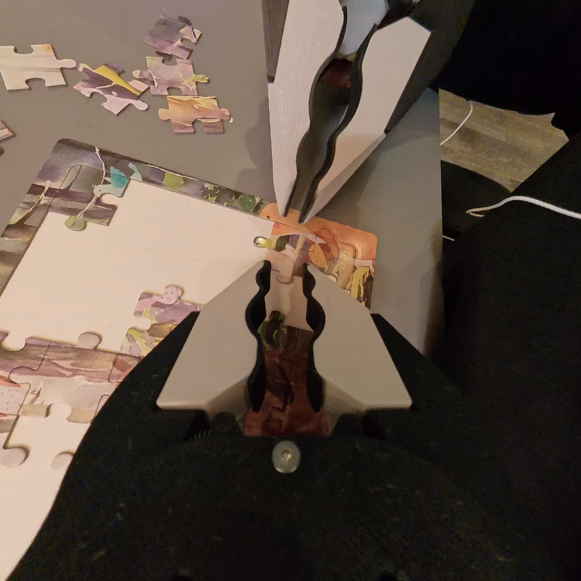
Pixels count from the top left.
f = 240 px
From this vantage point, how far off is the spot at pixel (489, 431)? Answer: 12.6 cm
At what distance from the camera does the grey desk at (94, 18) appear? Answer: 17.6 cm
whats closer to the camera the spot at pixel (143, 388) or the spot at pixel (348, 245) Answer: The spot at pixel (143, 388)
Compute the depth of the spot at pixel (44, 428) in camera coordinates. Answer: 11.5 cm
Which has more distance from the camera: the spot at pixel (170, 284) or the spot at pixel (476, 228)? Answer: The spot at pixel (476, 228)
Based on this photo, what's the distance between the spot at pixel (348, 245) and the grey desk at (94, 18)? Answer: 24.5 cm
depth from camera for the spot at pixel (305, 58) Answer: 11.2 cm
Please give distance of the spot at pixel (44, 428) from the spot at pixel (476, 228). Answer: 27.7 cm
